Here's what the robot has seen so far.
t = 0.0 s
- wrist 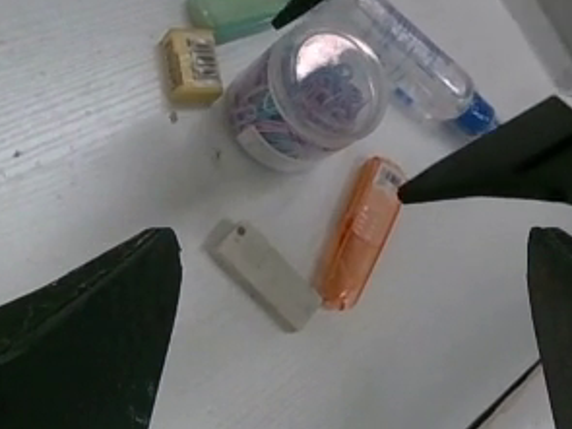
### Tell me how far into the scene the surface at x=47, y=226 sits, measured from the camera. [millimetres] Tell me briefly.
The surface at x=47, y=226 sits 319 mm from the camera.

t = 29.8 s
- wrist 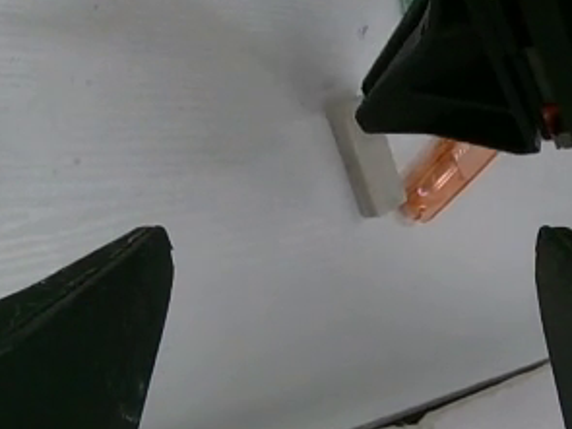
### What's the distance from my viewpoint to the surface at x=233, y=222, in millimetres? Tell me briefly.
The surface at x=233, y=222 sits 315 mm from the camera.

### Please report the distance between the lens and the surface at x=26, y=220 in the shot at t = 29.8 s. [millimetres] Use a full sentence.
The surface at x=26, y=220 in the shot at t = 29.8 s appears at a camera distance of 269 mm.

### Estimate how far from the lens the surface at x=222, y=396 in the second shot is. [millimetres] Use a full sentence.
The estimated depth of the surface at x=222, y=396 in the second shot from the camera is 310 mm.

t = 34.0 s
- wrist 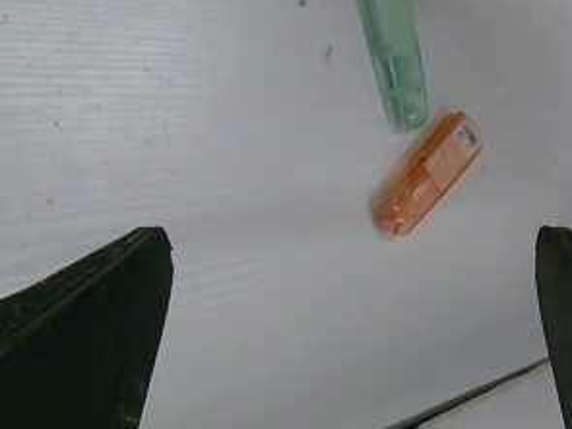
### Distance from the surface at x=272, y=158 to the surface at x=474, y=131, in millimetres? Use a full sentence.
The direct distance between the surface at x=474, y=131 and the surface at x=272, y=158 works out to 125 mm.

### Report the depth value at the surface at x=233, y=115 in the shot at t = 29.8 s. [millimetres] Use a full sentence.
Looking through the camera, the surface at x=233, y=115 in the shot at t = 29.8 s is about 315 mm away.

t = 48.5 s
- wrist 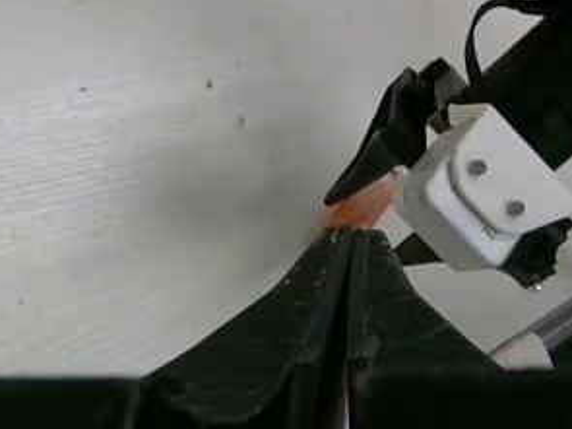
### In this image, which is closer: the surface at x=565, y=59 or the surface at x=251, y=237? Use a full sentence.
Out of the surface at x=565, y=59 and the surface at x=251, y=237, closest to the camera is the surface at x=565, y=59.

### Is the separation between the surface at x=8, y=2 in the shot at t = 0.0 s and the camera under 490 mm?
yes

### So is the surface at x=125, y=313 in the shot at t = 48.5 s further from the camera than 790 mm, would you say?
no

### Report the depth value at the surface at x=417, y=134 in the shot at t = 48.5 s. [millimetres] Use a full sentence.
Seen from the camera, the surface at x=417, y=134 in the shot at t = 48.5 s lies at a depth of 334 mm.

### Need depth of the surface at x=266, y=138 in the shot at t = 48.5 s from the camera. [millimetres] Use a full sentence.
The z-distance from the camera to the surface at x=266, y=138 in the shot at t = 48.5 s is 433 mm.

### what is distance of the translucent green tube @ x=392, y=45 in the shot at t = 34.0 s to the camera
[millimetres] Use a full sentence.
The distance from the camera to the translucent green tube @ x=392, y=45 in the shot at t = 34.0 s is 377 mm.

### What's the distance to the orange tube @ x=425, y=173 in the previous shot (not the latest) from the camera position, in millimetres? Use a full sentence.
Measured from the camera, the orange tube @ x=425, y=173 in the previous shot (not the latest) is 381 mm away.

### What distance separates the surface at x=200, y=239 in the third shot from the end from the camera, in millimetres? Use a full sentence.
In camera coordinates, the surface at x=200, y=239 in the third shot from the end has a depth of 306 mm.

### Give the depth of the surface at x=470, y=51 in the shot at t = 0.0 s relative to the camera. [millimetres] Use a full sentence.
The camera depth at the surface at x=470, y=51 in the shot at t = 0.0 s is 468 mm.

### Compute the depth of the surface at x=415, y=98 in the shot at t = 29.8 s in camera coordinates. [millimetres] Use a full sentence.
The distance from the camera to the surface at x=415, y=98 in the shot at t = 29.8 s is 286 mm.

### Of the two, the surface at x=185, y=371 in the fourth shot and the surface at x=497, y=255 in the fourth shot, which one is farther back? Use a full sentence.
Checking the surface at x=185, y=371 in the fourth shot against the surface at x=497, y=255 in the fourth shot, the farther from the camera turns out to be the surface at x=497, y=255 in the fourth shot.

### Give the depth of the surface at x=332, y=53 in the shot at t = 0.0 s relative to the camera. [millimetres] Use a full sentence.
The range from the camera to the surface at x=332, y=53 in the shot at t = 0.0 s is 358 mm.

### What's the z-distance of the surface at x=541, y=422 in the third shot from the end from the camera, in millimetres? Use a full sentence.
The surface at x=541, y=422 in the third shot from the end has a depth from the camera of 421 mm.

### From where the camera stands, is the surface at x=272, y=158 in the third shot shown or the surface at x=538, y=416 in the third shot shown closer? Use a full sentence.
Between the surface at x=272, y=158 in the third shot shown and the surface at x=538, y=416 in the third shot shown, the one closer to the camera is the surface at x=272, y=158 in the third shot shown.

